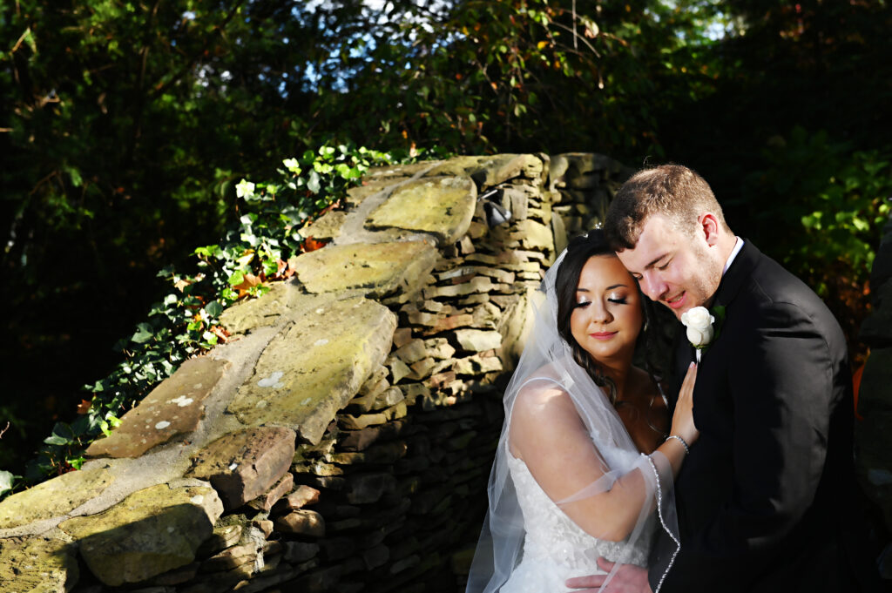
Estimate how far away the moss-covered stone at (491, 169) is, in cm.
455.0
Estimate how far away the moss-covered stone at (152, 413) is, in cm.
332.7
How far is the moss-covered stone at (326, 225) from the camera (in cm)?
415.0
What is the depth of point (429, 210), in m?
4.161
